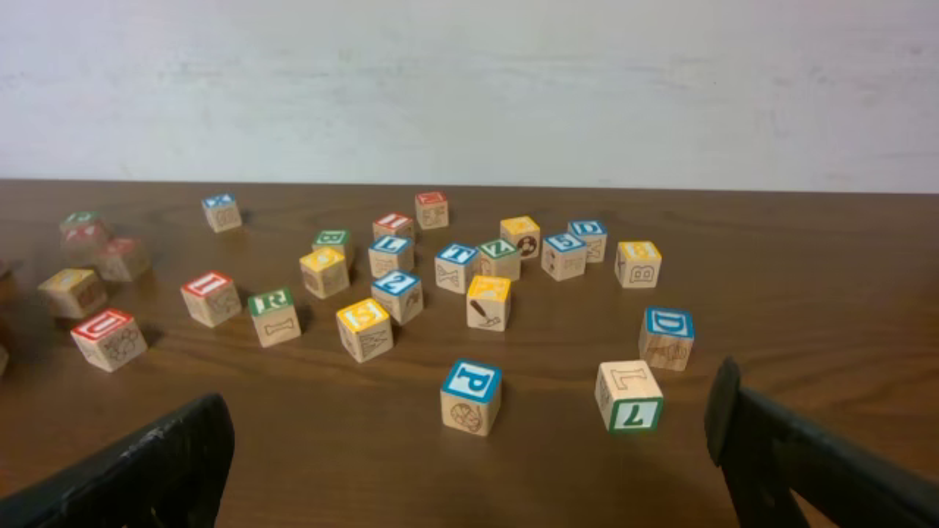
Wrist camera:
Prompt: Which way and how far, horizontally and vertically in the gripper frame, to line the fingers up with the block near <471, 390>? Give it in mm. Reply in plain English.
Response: Aligning the claw with the block near <471, 390> in the gripper frame takes 3mm right and 117mm down.

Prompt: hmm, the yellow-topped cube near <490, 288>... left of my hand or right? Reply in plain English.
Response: With respect to the fingers, the yellow-topped cube near <490, 288> is located on the right.

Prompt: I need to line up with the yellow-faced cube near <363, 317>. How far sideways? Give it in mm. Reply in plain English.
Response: The lateral move that lines the hand up with the yellow-faced cube near <363, 317> is 75mm left.

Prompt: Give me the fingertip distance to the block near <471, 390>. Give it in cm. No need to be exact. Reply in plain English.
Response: The gap from the gripper tips to the block near <471, 390> is around 19cm.

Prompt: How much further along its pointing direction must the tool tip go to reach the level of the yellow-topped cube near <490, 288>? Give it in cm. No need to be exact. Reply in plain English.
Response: Looking down the gripper's axis, the fingertips are behind the yellow-topped cube near <490, 288> by 26cm.

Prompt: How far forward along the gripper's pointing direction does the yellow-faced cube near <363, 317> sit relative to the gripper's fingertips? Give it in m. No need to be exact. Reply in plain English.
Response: The forward offset of the yellow-faced cube near <363, 317> from the gripper's fingertips along the gripper's axis is 0.23m.

